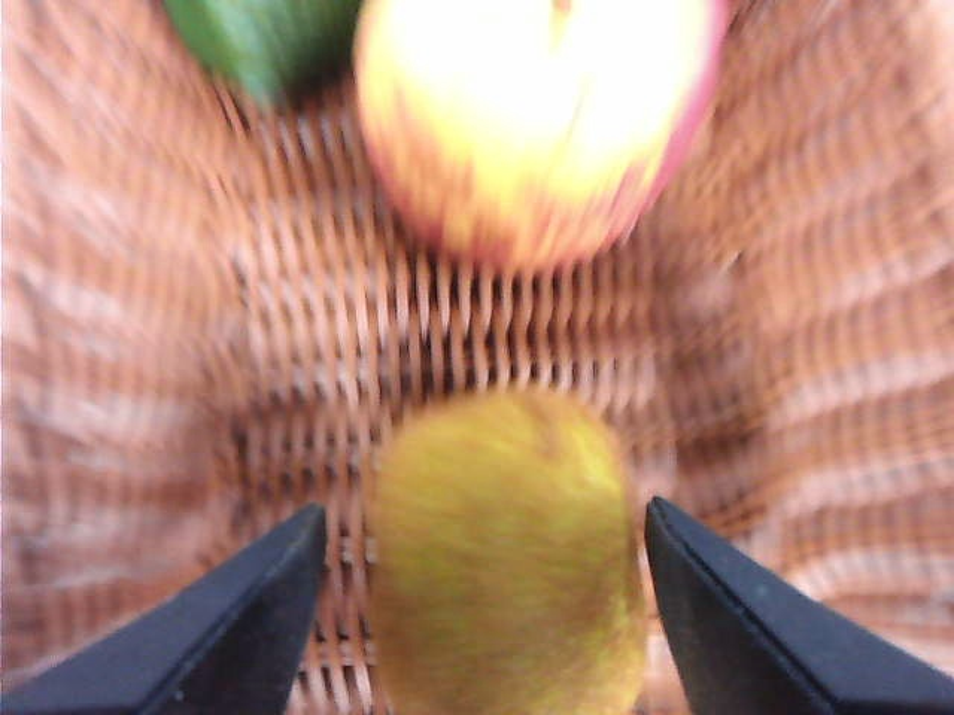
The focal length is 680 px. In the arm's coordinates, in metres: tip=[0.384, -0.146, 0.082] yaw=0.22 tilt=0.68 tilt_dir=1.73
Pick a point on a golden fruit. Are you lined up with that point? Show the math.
Golden fruit: at (507, 553)
Where the gripper would land if it went straight down: (493, 520)
Gap right in the image ≈ 0.003 m
Gap up in the image ≈ -0.006 m
Image right, in the arm's axes = (cos(yaw), sin(yaw)) = (cos(0.22), sin(0.22)) = (0.976, 0.218)
Image up, in the arm's axes = (-sin(yaw), cos(yaw)) = (-0.218, 0.976)
Move = gap right × image right + gap up × image up = 0.003 × (0.976, 0.218) + (-0.006) × (-0.218, 0.976) = (0.004, -0.005) m
Goal = tip + move = (0.384, -0.146) + (0.004, -0.005) = (0.388, -0.151) m
Length of the move = √(0.004² + (-0.005)²) = 0.006 m
Lined up (within 0.02 m)? 0.006 < 0.02, so yes
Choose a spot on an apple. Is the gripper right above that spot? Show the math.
Apple: at (537, 121)
Where the gripper would land if it went straight down: (493, 520)
Gap right in the image ≈ 0.006 m
Gap up in the image ≈ 0.065 m
Image right, in the arm's axes = (cos(yaw), sin(yaw)) = (cos(0.22), sin(0.22)) = (0.976, 0.218)
Image up, in the arm's axes = (-sin(yaw), cos(yaw)) = (-0.218, 0.976)
Move = gap right × image right + gap up × image up = 0.006 × (0.976, 0.218) + 0.065 × (-0.218, 0.976) = (-0.008, 0.065) m
Goal = tip + move = (0.384, -0.146) + (-0.008, 0.065) = (0.376, -0.081) m
Length of the move = √((-0.008)² + 0.065²) = 0.065 m
Lined up (within 0.02 m)? 0.065 ≥ 0.02, so no
